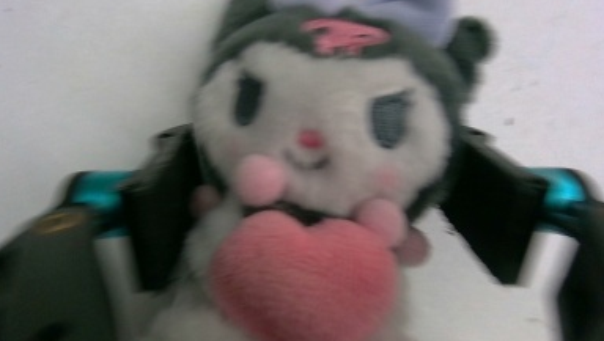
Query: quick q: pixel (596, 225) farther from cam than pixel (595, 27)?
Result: No.
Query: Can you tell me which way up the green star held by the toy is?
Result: The toy isn't holding a green star; it's holding a pink heart.
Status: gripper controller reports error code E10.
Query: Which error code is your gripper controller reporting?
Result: My gripper controller is reporting error code E10.
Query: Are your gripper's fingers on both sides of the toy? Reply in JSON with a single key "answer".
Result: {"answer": "yes"}
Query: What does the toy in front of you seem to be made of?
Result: Soft plush fabric
